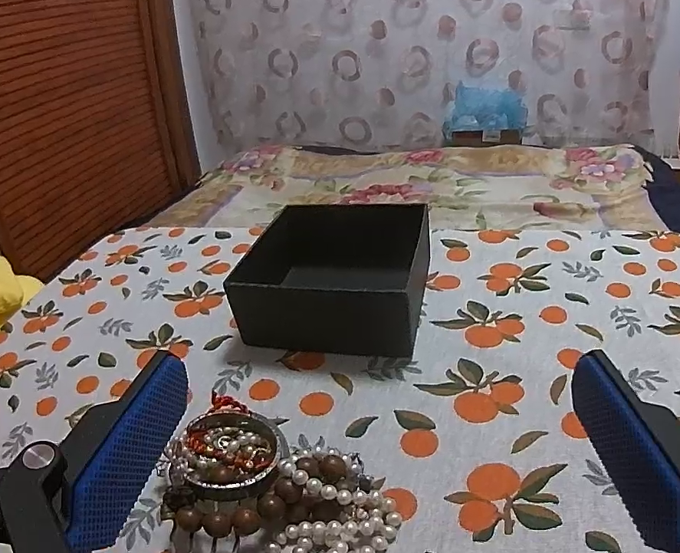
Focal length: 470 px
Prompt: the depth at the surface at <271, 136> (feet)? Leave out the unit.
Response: 7.7

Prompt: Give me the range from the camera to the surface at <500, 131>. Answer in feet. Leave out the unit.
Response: 6.2

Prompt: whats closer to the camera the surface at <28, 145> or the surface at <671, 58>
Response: surface at <28, 145>

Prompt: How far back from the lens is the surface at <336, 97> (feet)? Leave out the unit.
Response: 7.1

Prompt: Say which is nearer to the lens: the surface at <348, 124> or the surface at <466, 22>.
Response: surface at <466, 22>

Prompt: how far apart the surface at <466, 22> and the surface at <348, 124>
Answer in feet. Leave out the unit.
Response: 2.5

